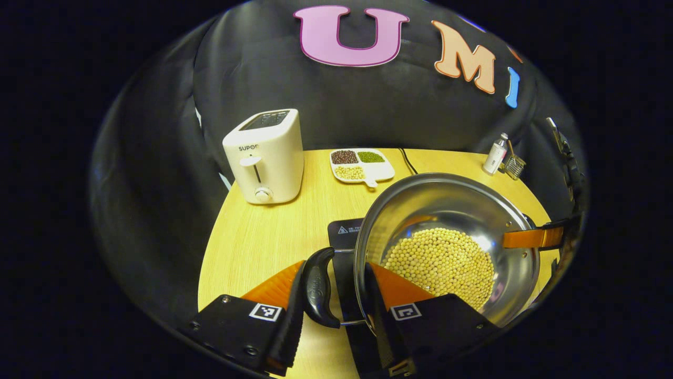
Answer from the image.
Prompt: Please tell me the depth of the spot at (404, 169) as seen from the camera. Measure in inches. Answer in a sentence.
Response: The photo places the spot at (404, 169) at a depth of 17.2 inches.

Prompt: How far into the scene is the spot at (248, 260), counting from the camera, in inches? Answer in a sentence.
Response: The depth of the spot at (248, 260) is 9.4 inches.

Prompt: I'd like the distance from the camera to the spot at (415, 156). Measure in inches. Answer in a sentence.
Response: From where the picture was taken, the spot at (415, 156) is about 19.7 inches away.

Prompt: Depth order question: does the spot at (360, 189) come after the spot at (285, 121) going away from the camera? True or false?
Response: True

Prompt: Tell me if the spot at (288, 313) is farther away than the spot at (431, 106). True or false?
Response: False

